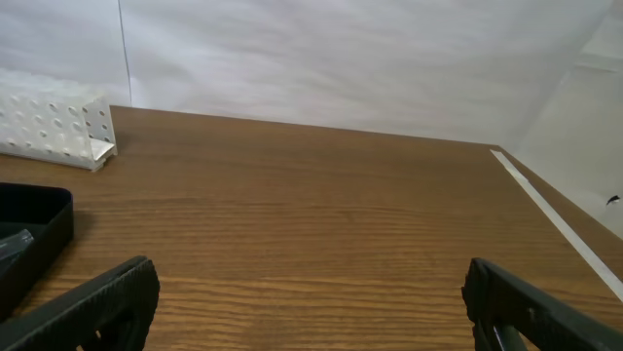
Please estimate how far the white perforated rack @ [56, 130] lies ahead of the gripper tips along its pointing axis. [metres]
0.288 metres
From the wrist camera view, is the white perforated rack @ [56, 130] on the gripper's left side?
yes
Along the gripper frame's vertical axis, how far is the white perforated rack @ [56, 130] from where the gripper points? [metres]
0.057 metres down
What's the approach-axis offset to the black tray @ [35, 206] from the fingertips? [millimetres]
176 millimetres
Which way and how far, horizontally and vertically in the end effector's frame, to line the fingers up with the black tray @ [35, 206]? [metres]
0.266 metres to the left / 0.093 metres down
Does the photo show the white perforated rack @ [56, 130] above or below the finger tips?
above
